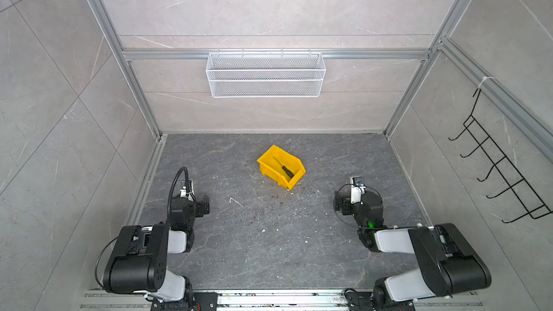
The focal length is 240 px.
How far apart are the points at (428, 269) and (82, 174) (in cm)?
94.9
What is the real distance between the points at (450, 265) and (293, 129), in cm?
90.3
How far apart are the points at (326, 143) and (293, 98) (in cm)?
27.6
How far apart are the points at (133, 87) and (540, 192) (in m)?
1.362
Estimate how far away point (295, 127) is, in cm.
126.5
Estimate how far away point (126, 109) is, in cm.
103.9
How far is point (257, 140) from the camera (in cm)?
120.9
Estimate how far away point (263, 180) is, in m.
1.050
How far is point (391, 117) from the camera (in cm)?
120.3
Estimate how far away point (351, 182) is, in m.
0.838
